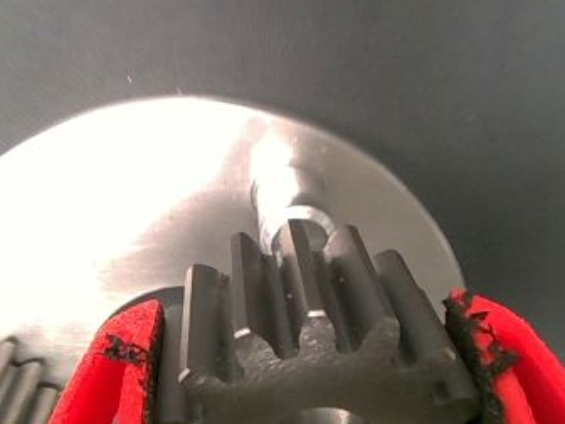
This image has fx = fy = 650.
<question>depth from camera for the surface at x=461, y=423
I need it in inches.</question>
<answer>3.3 inches.</answer>
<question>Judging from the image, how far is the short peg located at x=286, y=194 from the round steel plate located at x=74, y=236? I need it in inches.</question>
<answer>2.0 inches.</answer>
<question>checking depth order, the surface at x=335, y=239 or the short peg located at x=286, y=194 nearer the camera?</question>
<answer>The surface at x=335, y=239.</answer>
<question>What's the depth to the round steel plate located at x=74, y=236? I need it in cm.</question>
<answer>14.7 centimeters.</answer>
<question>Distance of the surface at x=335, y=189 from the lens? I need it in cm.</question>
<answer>14.8 centimeters.</answer>
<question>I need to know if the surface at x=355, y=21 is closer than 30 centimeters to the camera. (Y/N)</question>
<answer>Y.</answer>
